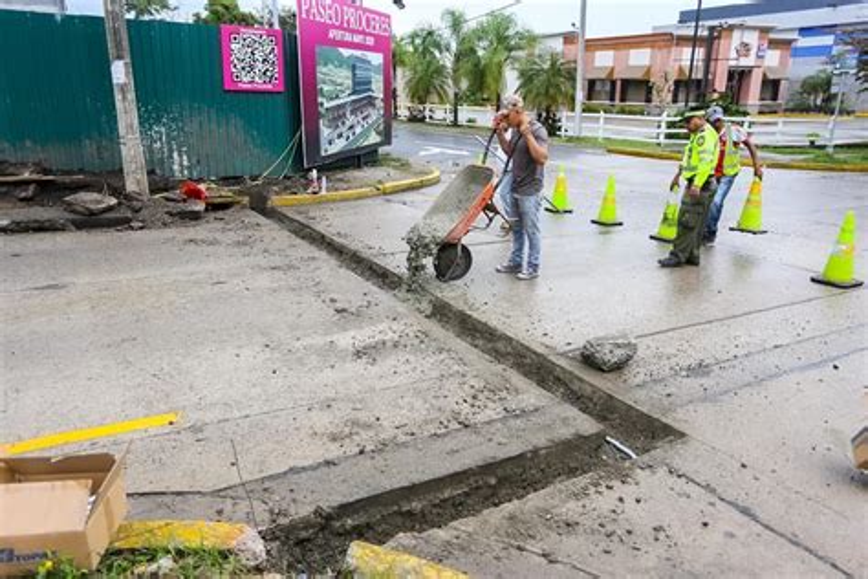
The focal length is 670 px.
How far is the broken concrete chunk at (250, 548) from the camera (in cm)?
275.2
